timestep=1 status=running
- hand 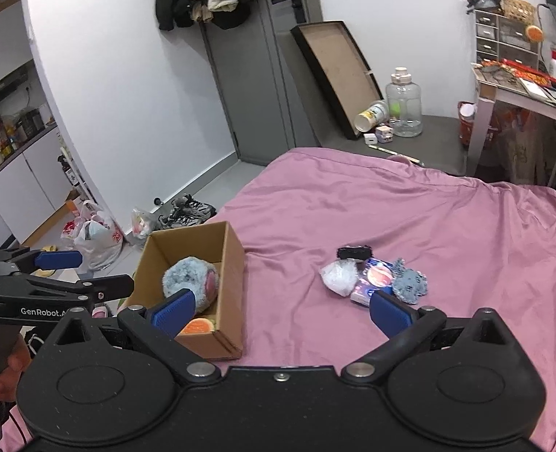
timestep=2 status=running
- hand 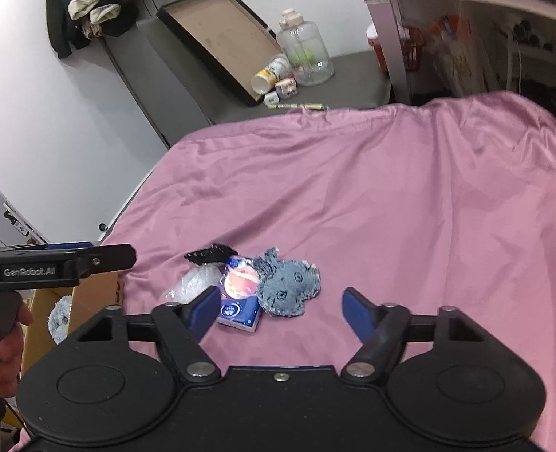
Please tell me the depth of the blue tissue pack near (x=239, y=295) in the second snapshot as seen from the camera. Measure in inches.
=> 10.5
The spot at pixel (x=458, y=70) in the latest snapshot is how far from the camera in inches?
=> 20.6
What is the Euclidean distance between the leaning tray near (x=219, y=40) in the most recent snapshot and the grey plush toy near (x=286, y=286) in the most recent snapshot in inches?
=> 30.5
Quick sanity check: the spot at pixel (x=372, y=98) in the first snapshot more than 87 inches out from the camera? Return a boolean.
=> False
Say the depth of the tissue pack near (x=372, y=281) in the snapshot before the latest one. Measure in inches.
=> 14.7
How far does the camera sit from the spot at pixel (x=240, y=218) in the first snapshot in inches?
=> 23.3
